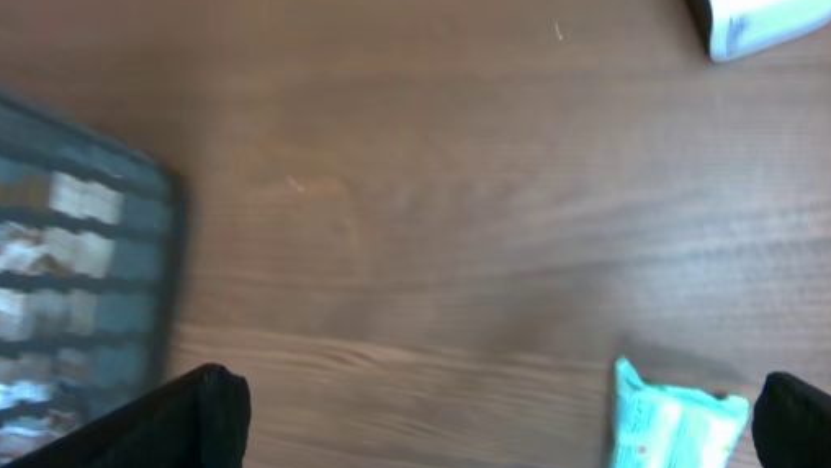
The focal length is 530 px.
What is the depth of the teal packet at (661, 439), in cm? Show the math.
Actual size ≈ 6.6 cm
Opposite edges: (614, 431), (730, 451)
Size in pixels = √((730 - 614)² + (451 - 431)²) = 118 px
Depth = focal length × actual size / size in pixels = 530 × 6.6 / 118 = 29.6 cm
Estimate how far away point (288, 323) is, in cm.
41.0
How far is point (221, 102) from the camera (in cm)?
46.1
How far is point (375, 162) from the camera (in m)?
0.42
